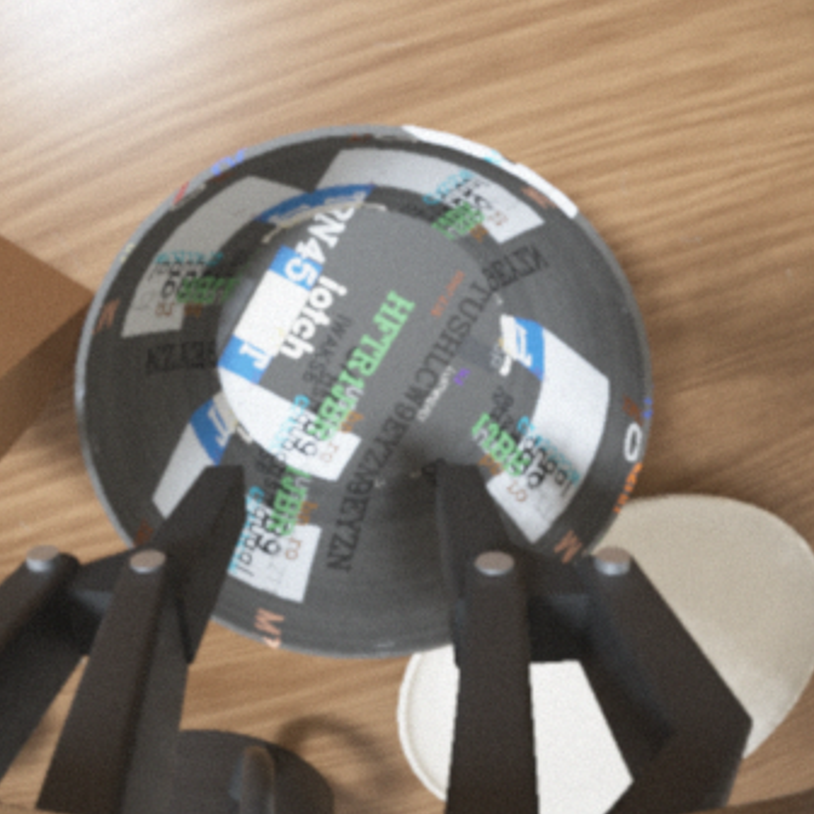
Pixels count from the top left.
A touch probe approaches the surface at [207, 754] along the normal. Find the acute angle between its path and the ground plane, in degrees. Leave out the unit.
1

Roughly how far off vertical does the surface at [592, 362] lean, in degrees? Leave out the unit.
22

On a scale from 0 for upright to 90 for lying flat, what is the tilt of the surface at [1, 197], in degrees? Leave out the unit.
90

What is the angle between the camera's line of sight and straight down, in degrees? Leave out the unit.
23

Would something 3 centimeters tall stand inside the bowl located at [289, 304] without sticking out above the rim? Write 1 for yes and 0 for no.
1

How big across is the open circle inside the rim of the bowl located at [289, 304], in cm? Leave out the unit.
12

